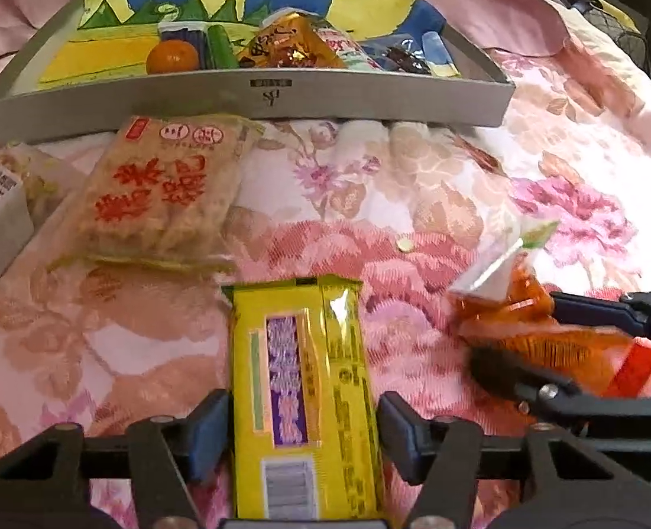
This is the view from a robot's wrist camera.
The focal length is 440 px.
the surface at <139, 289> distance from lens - 0.173 metres.
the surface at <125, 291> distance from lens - 0.171 metres.
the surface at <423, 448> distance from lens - 0.101 metres.
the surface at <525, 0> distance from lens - 0.383 metres.
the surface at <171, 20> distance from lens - 0.355 metres.
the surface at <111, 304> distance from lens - 0.166 metres.
